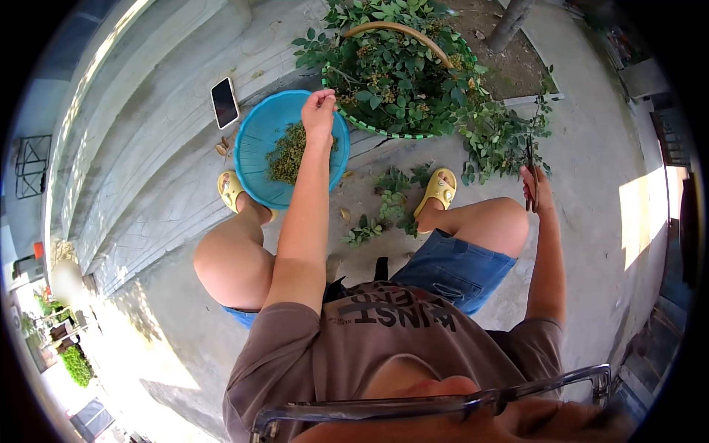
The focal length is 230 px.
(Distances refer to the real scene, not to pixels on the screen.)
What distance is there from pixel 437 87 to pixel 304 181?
44.3 cm

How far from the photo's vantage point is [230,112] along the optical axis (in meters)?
0.541

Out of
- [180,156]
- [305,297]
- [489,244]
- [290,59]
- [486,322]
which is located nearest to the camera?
[305,297]

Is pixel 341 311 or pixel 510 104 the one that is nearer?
pixel 341 311

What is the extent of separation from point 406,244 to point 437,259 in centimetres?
39.8

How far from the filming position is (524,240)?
1.151 feet

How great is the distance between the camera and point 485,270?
375mm

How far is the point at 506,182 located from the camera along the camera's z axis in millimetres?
764

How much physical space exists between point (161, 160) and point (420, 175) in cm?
99.1

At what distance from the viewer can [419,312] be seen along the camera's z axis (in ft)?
1.006

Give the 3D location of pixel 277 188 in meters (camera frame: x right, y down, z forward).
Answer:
(-0.250, -0.148, 0.755)

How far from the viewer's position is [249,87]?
0.528 meters

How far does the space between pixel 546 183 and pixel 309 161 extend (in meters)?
0.487

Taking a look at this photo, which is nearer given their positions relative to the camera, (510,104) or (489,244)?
(489,244)

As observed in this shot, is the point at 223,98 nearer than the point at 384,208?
Yes

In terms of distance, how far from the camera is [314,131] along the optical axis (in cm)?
37.5

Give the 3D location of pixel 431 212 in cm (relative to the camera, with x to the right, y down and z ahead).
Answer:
(27.0, -6.1, 71.9)

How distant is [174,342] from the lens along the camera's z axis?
119.2 cm

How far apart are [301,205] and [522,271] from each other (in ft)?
3.401

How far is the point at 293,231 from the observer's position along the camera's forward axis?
37.2 centimetres

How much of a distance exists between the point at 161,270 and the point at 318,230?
4.403ft

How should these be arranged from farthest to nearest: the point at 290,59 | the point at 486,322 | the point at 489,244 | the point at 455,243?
the point at 486,322 → the point at 290,59 → the point at 455,243 → the point at 489,244

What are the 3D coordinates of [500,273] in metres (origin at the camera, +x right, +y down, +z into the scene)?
(0.299, 0.084, 0.376)
